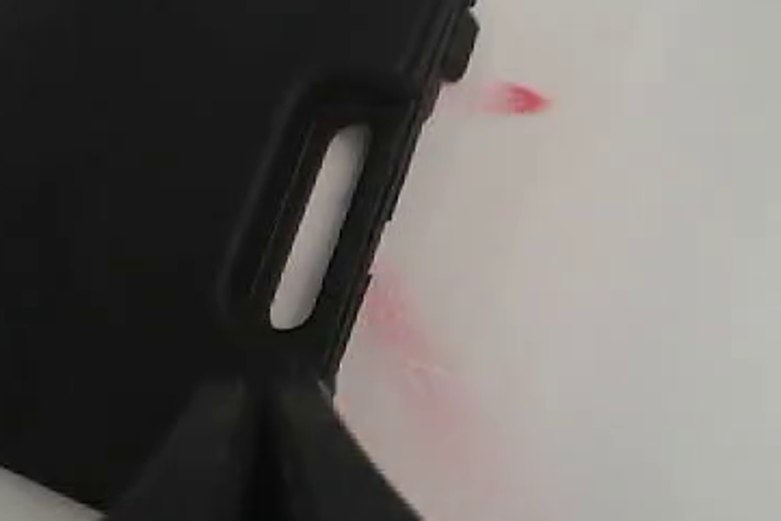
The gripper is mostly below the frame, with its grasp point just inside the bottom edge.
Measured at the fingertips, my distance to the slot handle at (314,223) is 13.5 inches.
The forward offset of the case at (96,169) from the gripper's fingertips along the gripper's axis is 12.5 inches.
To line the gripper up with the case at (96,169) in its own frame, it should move 2.3 inches to the left and 2.5 inches down.
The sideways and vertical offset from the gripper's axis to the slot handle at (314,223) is 1.3 inches to the right and 3.6 inches down.
